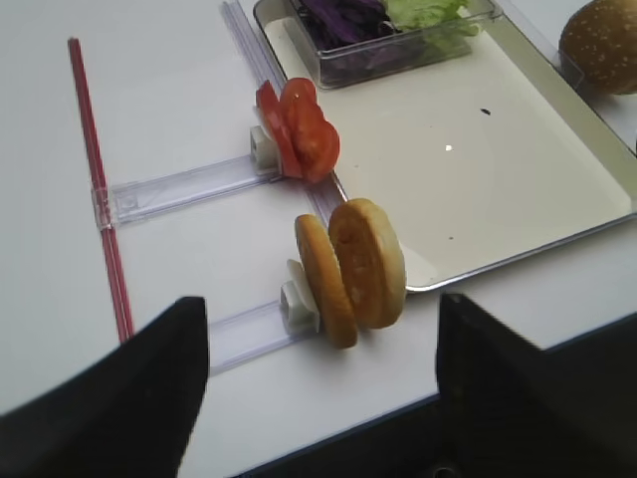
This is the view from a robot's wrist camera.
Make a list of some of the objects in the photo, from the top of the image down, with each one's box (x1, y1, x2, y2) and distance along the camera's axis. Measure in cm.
1. sesame burger bun: [559, 0, 637, 95], 44.0 cm
2. clear plastic container: [281, 0, 502, 89], 46.7 cm
3. purple cabbage: [299, 0, 396, 50], 47.9 cm
4. white metal tray: [255, 0, 637, 291], 44.5 cm
5. red chopstick: [69, 38, 134, 343], 36.4 cm
6. red tomato slice: [281, 78, 317, 130], 41.0 cm
7. red tomato slice: [256, 81, 303, 178], 39.2 cm
8. red tomato slice: [291, 96, 340, 183], 38.7 cm
9. white plastic block: [250, 126, 281, 174], 40.5 cm
10. yellow bun slice: [328, 198, 406, 329], 30.9 cm
11. yellow bun slice: [295, 214, 357, 349], 28.4 cm
12. white plastic block: [281, 260, 320, 334], 32.6 cm

